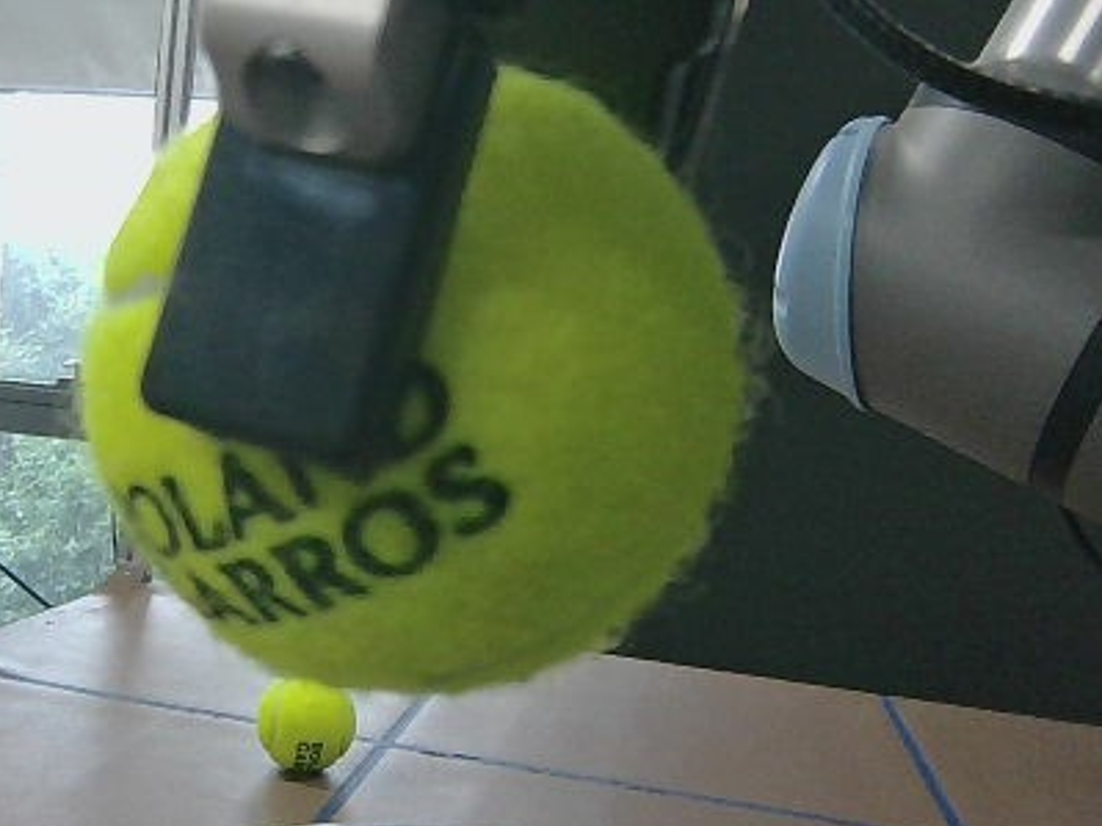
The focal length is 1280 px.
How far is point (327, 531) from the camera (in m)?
0.174
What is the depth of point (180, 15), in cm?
142.2
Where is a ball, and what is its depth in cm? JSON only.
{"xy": [302, 714], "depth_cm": 85.3}
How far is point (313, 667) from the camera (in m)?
0.190
